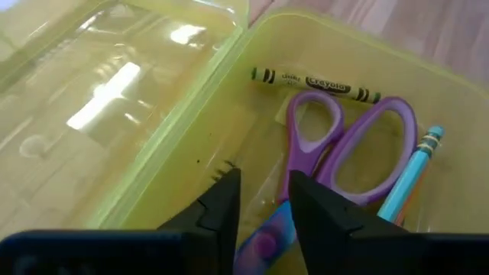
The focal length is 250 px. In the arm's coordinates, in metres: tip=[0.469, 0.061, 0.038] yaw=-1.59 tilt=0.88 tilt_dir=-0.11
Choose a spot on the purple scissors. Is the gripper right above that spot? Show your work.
Purple scissors: at (269, 241)
Where the gripper would land: (260, 198)
Offset right in the picture ≈ 0.002 m
Offset up in the picture ≈ -0.023 m
Picture right, in the arm's axes = (cos(yaw), sin(yaw)) = (cos(-1.59), sin(-1.59)) = (-0.019, -1.000)
Picture up, in the arm's axes = (-sin(yaw), cos(yaw)) = (1.000, -0.019)
Move = offset right · picture right + offset up · picture up = 0.002 · (-0.019, -1.000) + (-0.023) · (1.000, -0.019) = (-0.023, -0.002) m
Target = tip + move = (0.469, 0.061) + (-0.023, -0.002) = (0.446, 0.059) m
Distance to move = √((-0.023)² + (-0.002)²) = 0.023 m
Lined up (within 0.02 m)? 0.023 ≥ 0.02, so no
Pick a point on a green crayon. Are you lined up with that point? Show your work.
Green crayon: at (263, 75)
Where the gripper would land: (260, 198)
Offset right in the picture ≈ 0.002 m
Offset up in the picture ≈ 0.072 m
Picture right, in the arm's axes = (cos(yaw), sin(yaw)) = (cos(-1.59), sin(-1.59)) = (-0.019, -1.000)
Picture up, in the arm's axes = (-sin(yaw), cos(yaw)) = (1.000, -0.019)
Move = offset right · picture right + offset up · picture up = 0.002 · (-0.019, -1.000) + 0.072 · (1.000, -0.019) = (0.072, -0.003) m
Target = tip + move = (0.469, 0.061) + (0.072, -0.003) = (0.541, 0.058) m
Distance to move = √(0.072² + (-0.003)²) = 0.072 m
Lined up (within 0.02 m)? 0.072 ≥ 0.02, so no
